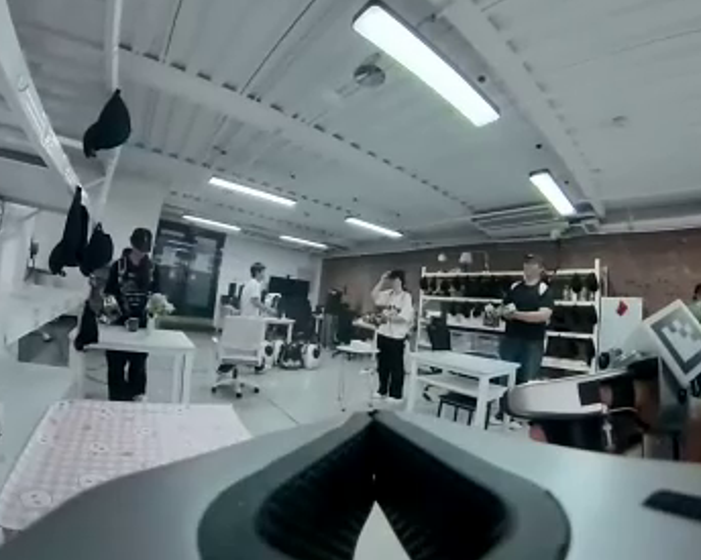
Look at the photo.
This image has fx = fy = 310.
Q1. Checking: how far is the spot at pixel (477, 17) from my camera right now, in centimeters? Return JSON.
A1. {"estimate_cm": 129.8}

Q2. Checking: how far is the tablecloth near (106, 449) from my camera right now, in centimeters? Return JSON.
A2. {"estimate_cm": 71.2}

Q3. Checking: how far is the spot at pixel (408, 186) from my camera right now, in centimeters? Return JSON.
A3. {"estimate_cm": 370.9}

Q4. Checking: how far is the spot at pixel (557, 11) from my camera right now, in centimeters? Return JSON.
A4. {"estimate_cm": 114.6}

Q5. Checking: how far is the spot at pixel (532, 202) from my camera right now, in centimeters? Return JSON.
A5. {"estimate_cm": 378.1}

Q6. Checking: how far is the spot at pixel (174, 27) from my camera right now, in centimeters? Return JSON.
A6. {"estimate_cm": 163.2}

